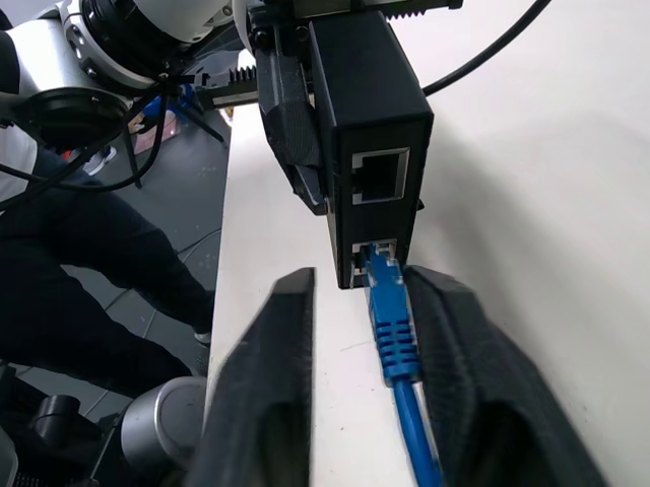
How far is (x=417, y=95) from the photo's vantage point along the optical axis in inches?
3.42

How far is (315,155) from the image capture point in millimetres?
108

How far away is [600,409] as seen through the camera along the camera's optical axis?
0.147 m

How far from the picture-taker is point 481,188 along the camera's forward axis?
0.781 ft

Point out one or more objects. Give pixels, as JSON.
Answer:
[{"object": "blue Ethernet cable", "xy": [391, 324]}]

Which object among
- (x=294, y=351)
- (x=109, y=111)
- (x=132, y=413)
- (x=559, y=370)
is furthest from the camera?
(x=132, y=413)

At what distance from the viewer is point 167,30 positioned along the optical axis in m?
0.221

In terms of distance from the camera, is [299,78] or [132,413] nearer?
[299,78]

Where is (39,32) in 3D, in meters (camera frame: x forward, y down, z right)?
(0.239, -0.126, -0.168)

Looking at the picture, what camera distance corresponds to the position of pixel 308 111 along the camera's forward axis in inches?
4.23

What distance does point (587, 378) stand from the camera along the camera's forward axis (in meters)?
0.155

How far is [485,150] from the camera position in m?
0.257

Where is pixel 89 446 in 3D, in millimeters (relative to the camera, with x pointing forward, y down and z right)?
(392, 202, -226)

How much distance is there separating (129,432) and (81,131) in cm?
25.5

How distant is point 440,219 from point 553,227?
0.057 m

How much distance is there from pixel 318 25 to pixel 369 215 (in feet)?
0.167

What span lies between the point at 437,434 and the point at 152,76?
250 mm

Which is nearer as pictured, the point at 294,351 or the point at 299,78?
the point at 294,351
